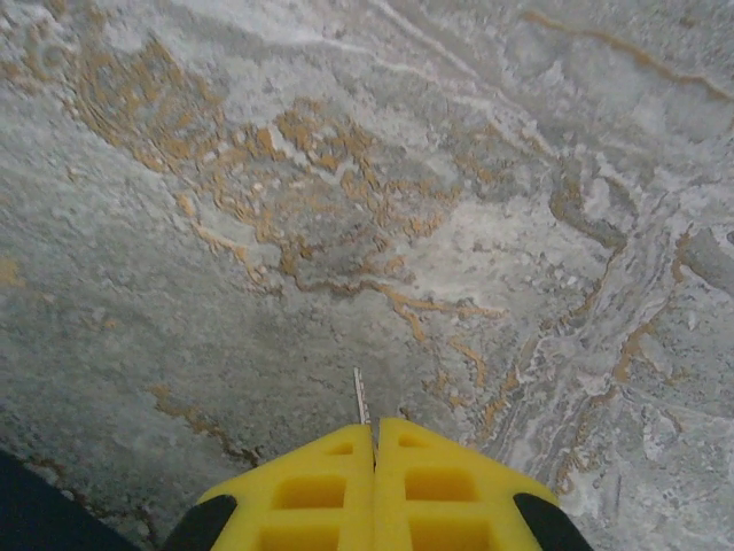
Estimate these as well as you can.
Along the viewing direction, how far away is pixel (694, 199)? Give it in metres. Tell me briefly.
Around 0.126 metres.

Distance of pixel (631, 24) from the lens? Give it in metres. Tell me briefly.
I'd estimate 0.123 metres.

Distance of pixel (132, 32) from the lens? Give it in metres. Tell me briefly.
Around 0.109 metres.

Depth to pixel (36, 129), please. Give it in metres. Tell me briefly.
Roughly 0.107 metres.

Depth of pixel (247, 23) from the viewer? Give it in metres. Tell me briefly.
The camera is 0.111 metres from pixel (247, 23).

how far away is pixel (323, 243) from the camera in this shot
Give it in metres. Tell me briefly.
Maybe 0.115 metres.

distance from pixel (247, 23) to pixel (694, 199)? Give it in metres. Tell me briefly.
0.130 metres or so.

